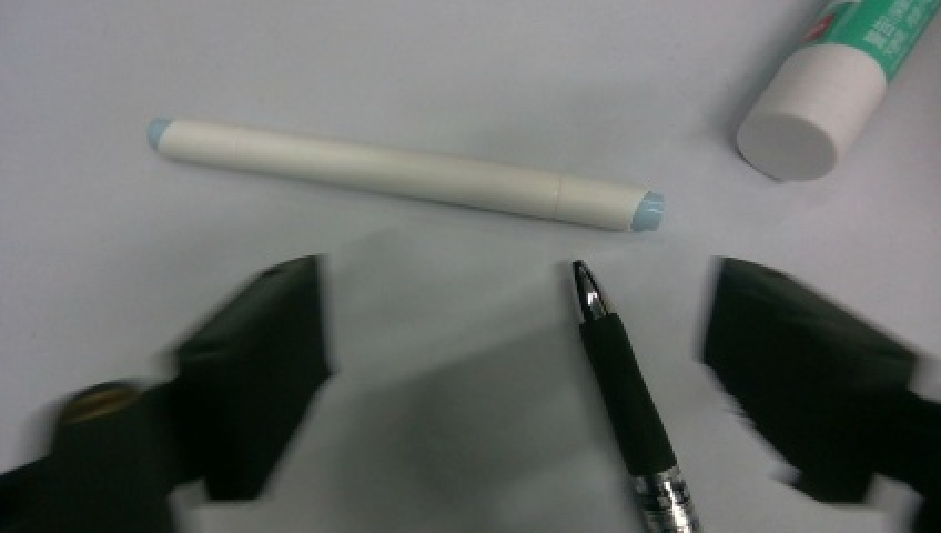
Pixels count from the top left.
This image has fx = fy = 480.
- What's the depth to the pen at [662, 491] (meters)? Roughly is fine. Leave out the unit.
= 0.11
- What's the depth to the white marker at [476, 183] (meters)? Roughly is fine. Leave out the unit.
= 0.13
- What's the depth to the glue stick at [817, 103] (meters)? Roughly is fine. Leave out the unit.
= 0.12
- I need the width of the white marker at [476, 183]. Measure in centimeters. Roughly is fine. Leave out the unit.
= 1
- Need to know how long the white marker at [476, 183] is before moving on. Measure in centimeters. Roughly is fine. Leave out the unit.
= 15
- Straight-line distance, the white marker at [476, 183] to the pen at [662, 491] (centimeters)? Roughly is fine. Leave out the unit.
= 9
